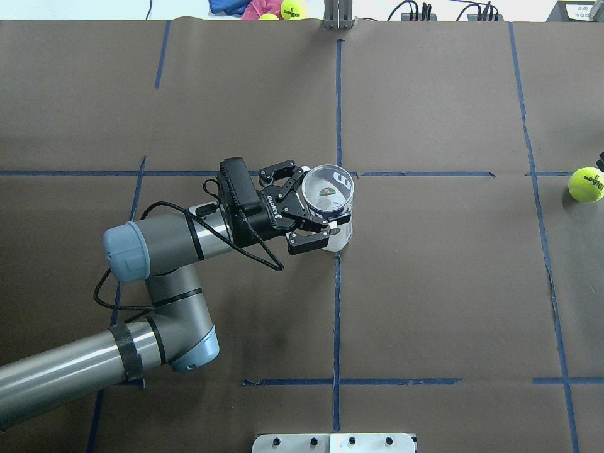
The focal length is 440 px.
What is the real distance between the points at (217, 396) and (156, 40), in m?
0.798
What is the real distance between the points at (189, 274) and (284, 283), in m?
0.194
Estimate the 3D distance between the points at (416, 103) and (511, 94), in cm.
21.3
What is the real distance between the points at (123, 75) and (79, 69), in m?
0.101
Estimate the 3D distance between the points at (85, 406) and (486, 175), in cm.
84.4
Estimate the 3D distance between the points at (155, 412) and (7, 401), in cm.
25.2
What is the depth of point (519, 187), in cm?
89.1
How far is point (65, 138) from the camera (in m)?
0.925
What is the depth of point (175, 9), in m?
1.190
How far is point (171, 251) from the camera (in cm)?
56.6
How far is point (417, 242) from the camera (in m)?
0.850
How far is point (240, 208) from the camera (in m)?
0.541
